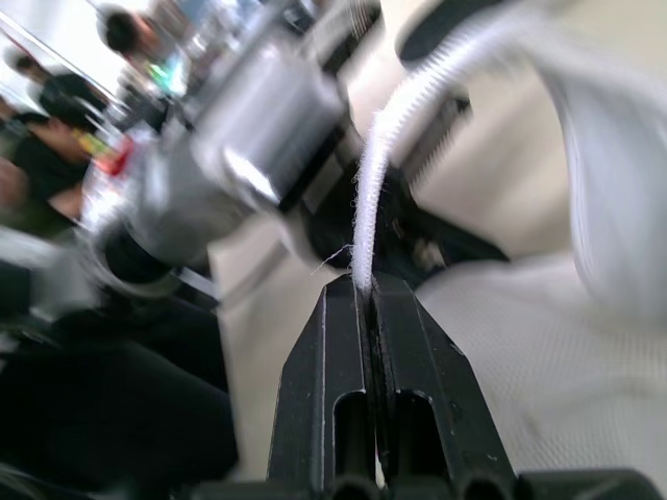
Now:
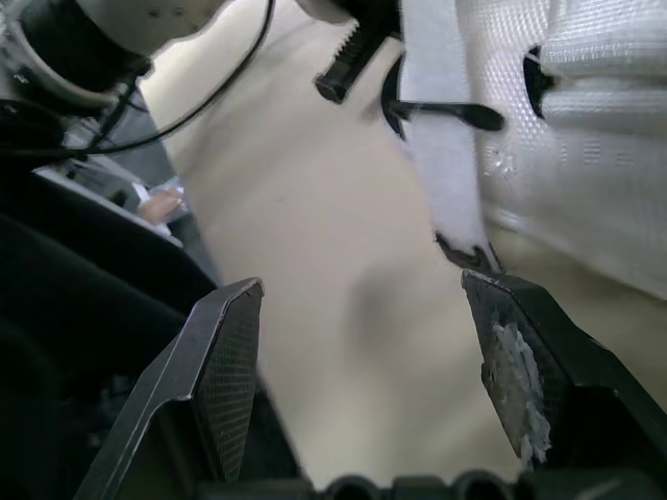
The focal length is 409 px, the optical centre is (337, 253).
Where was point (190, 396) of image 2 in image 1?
on the gripper
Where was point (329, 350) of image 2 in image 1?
out of view
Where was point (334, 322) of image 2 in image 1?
out of view
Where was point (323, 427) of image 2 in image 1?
out of view
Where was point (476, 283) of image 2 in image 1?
on the gripper
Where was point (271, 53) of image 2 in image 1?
hidden
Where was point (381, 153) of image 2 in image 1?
hidden
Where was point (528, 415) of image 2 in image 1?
on the gripper
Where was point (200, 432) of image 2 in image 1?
on the gripper
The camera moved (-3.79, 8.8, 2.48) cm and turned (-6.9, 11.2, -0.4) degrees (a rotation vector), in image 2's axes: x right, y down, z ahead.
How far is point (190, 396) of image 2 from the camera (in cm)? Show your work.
Same point in image 1: it moves with the camera, so can't triangulate
Depth: about 6.0 cm
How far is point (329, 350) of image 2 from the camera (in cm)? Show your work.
Same point in image 1: out of view, so can't triangulate
Depth: about 16.5 cm
